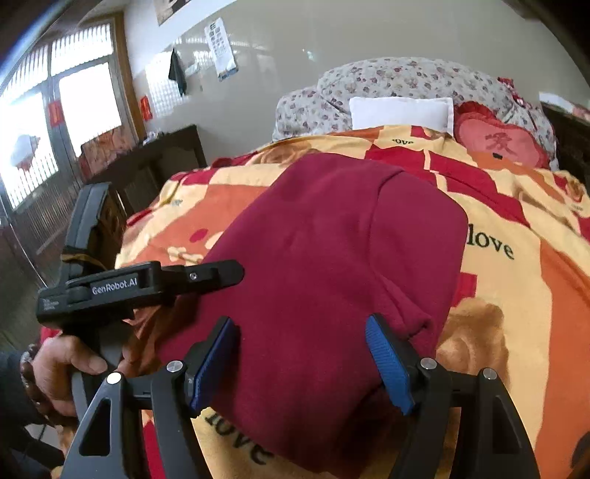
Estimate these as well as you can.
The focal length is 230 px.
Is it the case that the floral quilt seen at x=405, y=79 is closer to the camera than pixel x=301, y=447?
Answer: Nope
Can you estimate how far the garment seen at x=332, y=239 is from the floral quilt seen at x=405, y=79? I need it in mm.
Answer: 925 millimeters
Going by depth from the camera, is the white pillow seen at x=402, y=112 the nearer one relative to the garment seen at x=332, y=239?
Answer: Nope
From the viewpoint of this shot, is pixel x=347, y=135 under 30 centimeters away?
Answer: Nope
